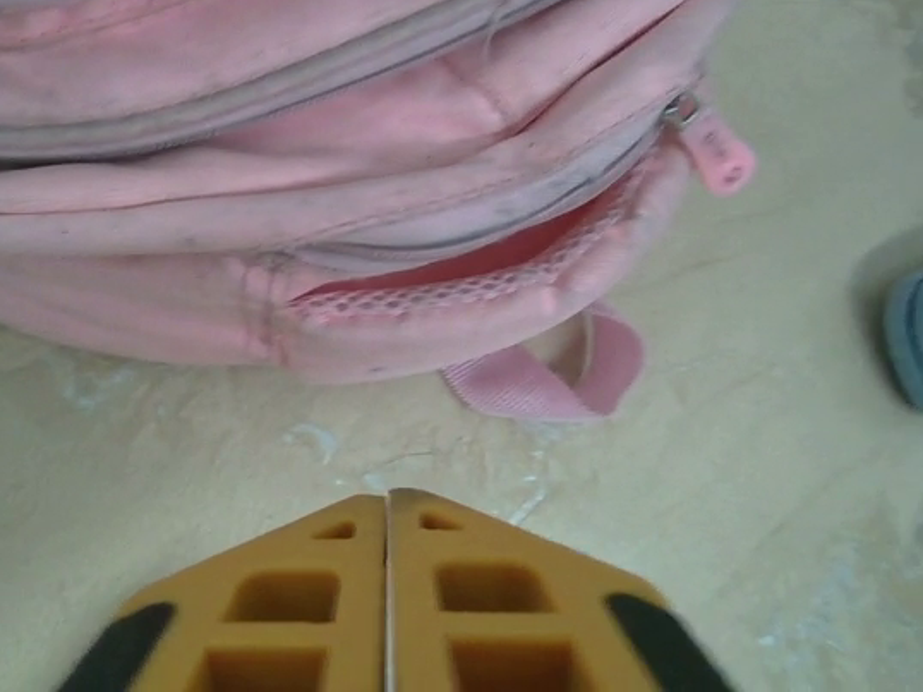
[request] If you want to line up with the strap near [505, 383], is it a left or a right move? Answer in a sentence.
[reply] To bring the tool in line with the strap near [505, 383], nudge it right.
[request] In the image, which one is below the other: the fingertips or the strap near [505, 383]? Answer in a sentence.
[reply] In the image, the fingertips are below the strap near [505, 383].
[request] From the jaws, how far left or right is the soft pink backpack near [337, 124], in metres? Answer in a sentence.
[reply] The TCP must translate sideways to align with the soft pink backpack near [337, 124], by 0.01 m left.
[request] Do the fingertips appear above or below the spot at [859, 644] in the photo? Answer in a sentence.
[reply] In the photo, the fingertips are above the spot at [859, 644].
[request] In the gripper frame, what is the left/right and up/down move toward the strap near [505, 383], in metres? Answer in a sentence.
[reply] The in-plane displacement from the gripper axis to the strap near [505, 383] amounts to 0.03 m right and 0.04 m down.
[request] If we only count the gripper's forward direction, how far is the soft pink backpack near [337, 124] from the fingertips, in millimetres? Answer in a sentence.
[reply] In the pointing direction, the distance still to close between the jaws and the soft pink backpack near [337, 124] is 59 mm.
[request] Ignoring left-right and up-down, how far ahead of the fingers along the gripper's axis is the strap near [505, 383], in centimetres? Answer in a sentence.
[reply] The forward distance from the fingertips along the tool axis to the strap near [505, 383] is 10 cm.
